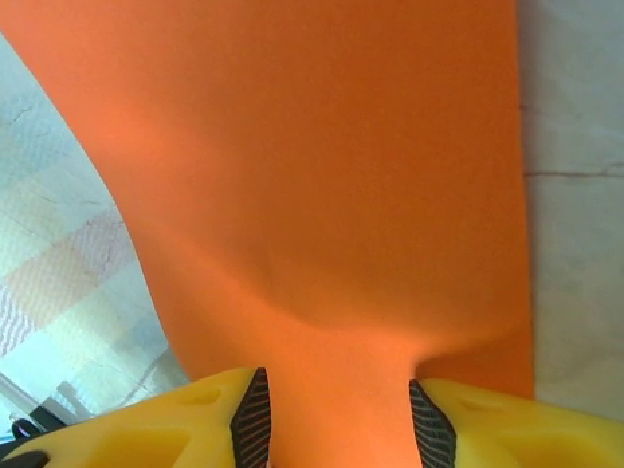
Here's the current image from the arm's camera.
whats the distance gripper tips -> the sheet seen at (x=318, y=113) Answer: I estimate 2.0 inches.
